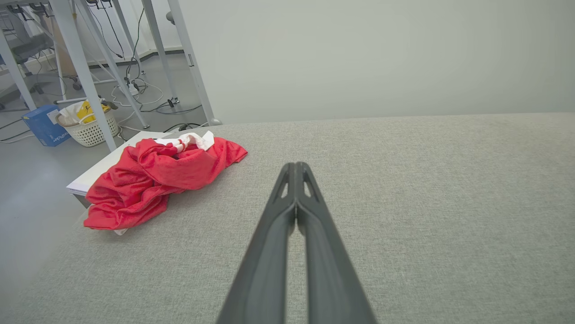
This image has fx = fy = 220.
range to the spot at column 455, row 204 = 253 millimeters
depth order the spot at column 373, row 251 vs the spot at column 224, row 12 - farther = the spot at column 224, row 12
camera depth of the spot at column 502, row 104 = 616 millimeters
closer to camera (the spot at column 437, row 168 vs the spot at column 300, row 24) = the spot at column 437, row 168
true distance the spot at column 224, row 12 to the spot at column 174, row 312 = 619 millimeters
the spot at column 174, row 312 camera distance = 199 millimeters
